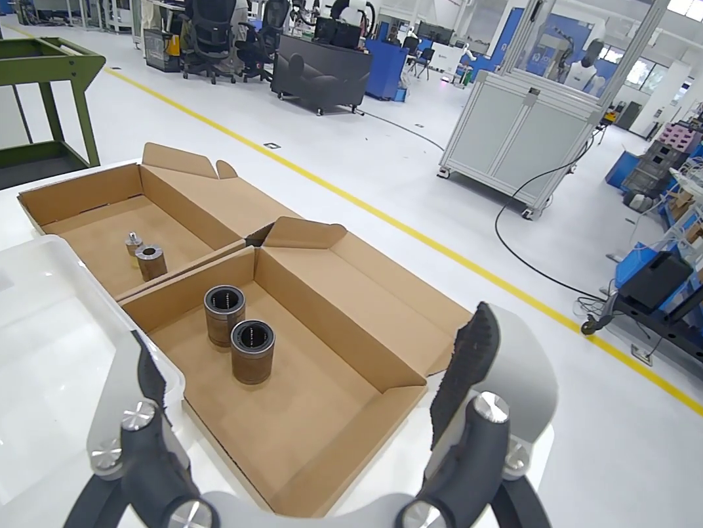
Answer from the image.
How big is the bearings along its longest side?
8.7 cm
the bearings, width
4.8 cm
which is nearer, the bushing or the bearings
the bearings
I'm wondering how far the bearings at pixel (227,313) is from the bushing at pixel (148,264).
17.3 cm
